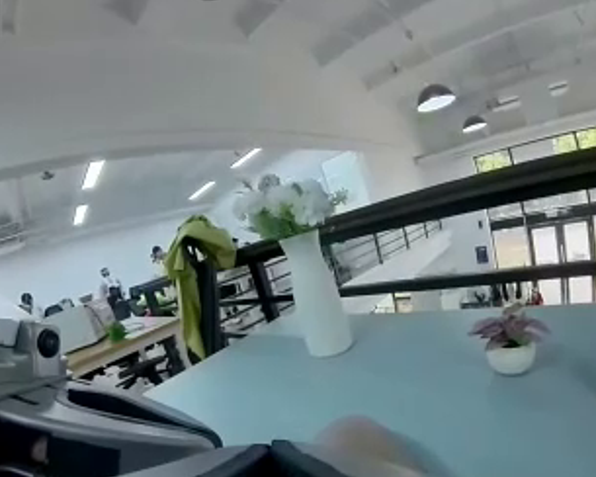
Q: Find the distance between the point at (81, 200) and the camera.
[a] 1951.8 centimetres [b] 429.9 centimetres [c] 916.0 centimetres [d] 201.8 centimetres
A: b
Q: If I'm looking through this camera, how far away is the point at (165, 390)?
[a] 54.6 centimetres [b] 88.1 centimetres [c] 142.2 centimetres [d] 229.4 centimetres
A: a
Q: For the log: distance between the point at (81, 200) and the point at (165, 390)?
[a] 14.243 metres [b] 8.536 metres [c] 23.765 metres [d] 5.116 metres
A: d
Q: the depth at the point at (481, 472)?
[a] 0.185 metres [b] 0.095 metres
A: a
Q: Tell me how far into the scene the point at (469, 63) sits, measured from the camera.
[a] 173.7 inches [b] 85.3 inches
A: a
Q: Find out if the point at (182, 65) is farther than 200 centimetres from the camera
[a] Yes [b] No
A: a
